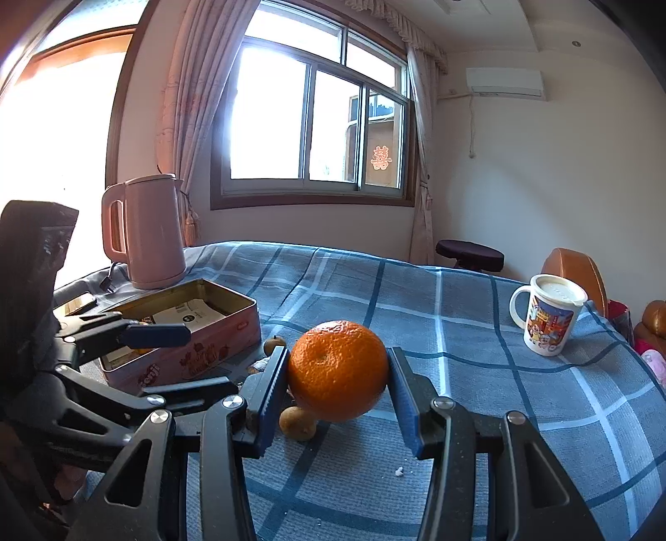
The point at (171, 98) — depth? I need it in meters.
About 0.696m

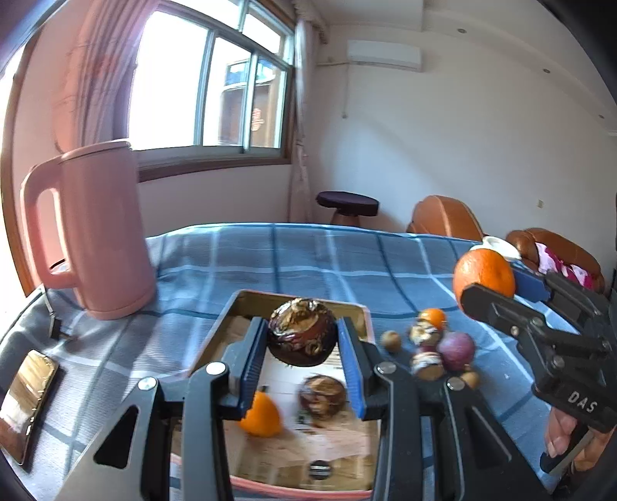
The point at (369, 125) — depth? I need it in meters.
About 2.081m

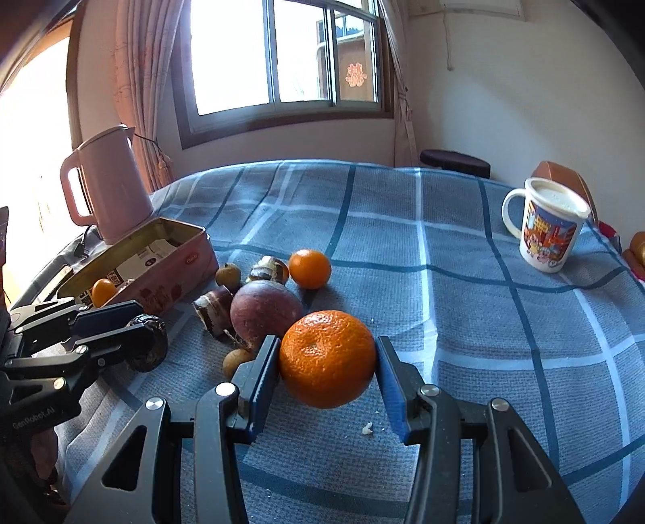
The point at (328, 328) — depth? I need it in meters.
About 0.106m

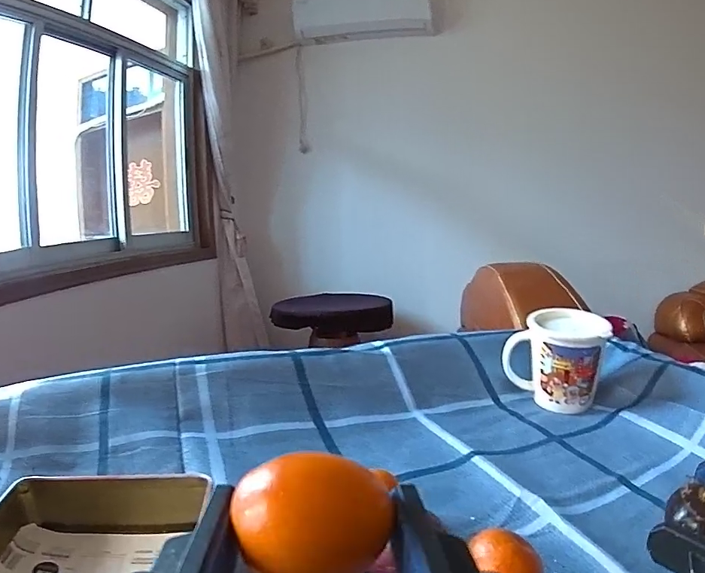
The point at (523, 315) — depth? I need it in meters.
About 1.329m

